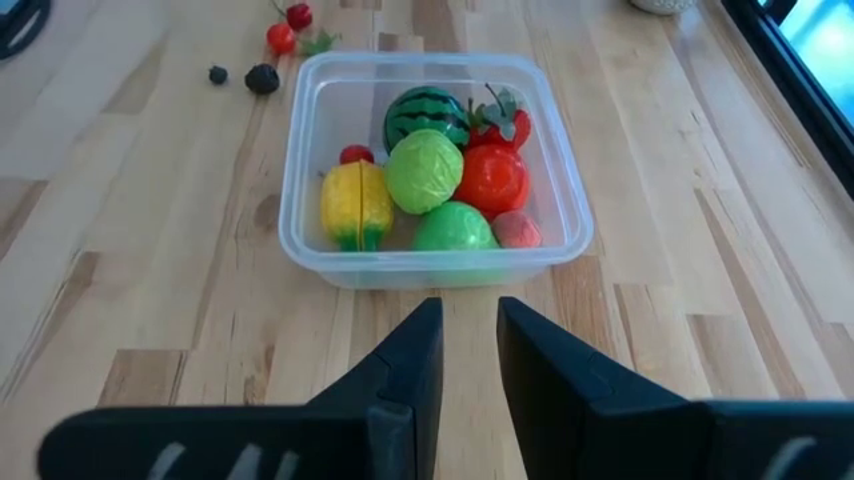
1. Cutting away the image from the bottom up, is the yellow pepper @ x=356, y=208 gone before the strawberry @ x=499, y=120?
yes
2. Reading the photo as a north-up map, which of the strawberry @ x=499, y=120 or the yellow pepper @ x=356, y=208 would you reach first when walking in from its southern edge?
the yellow pepper
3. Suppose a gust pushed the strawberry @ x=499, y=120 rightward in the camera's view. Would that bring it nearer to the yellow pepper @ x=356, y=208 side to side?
no
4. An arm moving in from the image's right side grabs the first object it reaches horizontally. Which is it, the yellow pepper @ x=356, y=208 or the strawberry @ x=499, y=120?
the strawberry
